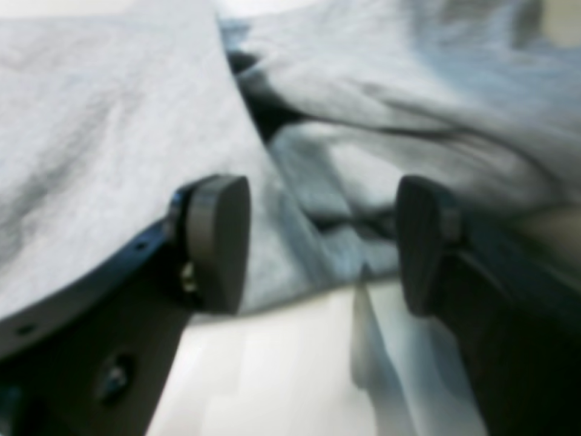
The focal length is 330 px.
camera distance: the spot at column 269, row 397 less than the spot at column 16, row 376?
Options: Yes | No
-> No
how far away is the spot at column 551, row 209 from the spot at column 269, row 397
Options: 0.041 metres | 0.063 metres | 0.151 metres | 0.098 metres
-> 0.151 metres
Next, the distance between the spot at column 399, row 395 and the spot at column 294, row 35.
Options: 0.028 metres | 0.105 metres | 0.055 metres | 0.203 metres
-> 0.203 metres
